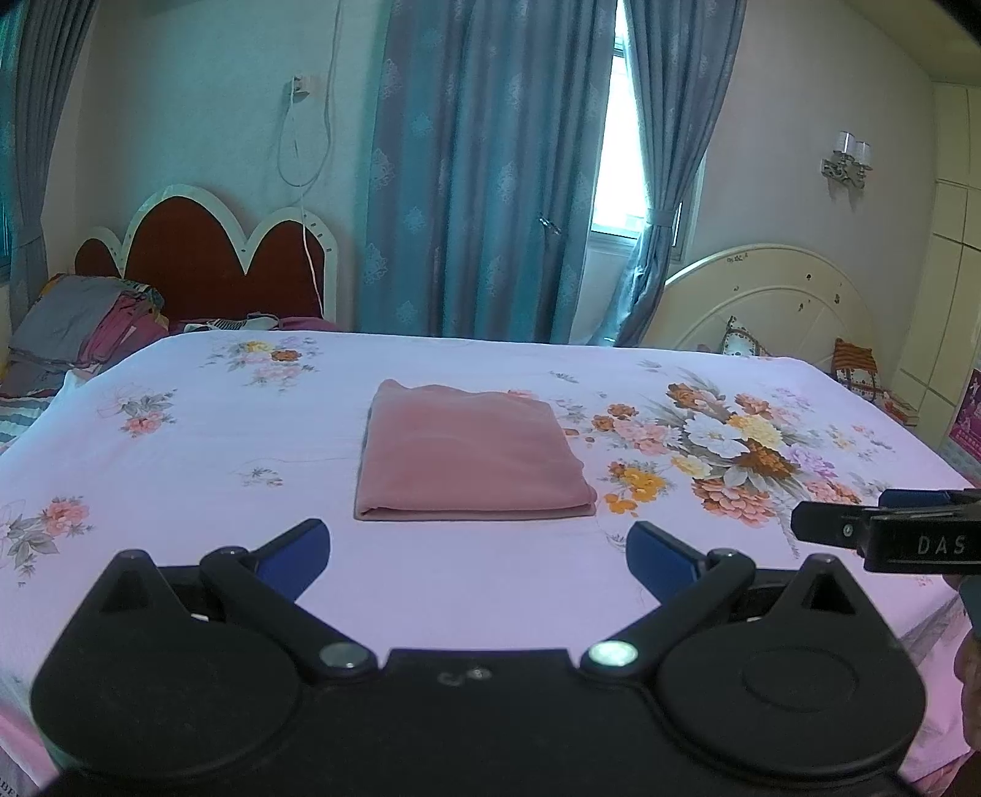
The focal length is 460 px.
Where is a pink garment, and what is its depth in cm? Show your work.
Pixel: (444, 452)
Edge pixels: (364, 449), (573, 454)
Apparent size = √((573 − 364)² + (454 − 449)²) = 209 px
Real size ≈ 25.5 cm
Depth = focal length × real size / apparent size = 460 × 25.5 / 209 = 56.1 cm
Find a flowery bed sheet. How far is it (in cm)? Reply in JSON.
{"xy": [209, 441], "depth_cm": 51.3}
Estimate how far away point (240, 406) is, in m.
0.604
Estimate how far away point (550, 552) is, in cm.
42.6
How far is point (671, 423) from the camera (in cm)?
72.9
